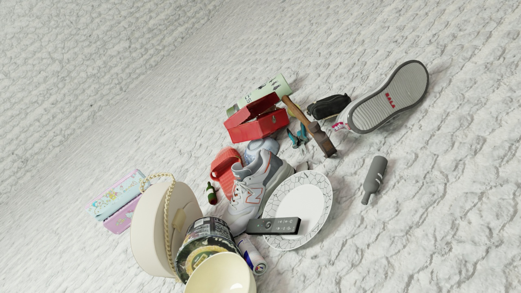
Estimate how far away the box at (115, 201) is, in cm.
118.5
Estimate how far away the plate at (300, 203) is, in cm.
80.2
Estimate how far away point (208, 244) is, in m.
0.754
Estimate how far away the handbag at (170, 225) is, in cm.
87.7
